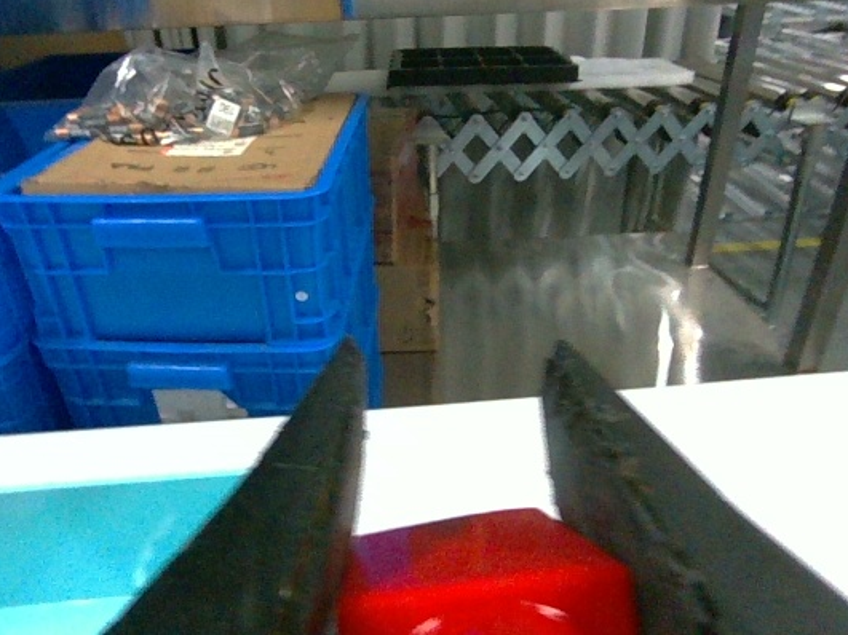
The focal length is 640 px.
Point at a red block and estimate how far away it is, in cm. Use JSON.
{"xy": [484, 571], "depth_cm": 6.9}
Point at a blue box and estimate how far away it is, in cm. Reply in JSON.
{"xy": [27, 546], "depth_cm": 40.9}
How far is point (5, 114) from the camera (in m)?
0.911
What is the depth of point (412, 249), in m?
1.120
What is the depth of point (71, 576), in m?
0.422
